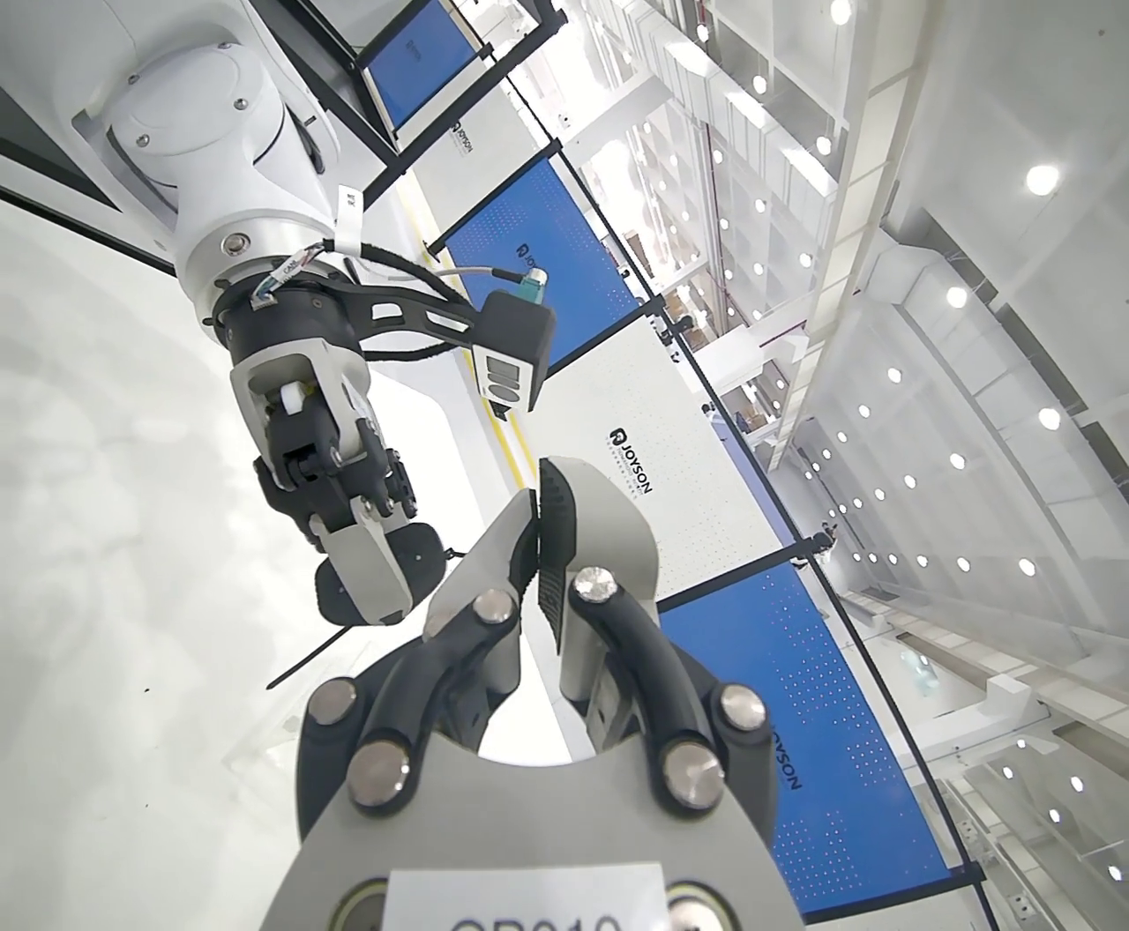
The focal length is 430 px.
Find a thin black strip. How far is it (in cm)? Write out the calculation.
Pixel: (550, 150)
Endpoints: (429, 252), (559, 142)
Span in pixels = √((559 - 429)² + (252 - 142)²) = 170 px
Real span ≈ 76.9 cm
Distance = focal length · real span / span in pixels = 430 · 76.9 / 170 = 194.5 cm
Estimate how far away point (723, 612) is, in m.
1.652
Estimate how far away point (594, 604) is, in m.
0.084
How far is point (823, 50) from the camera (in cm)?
333.4
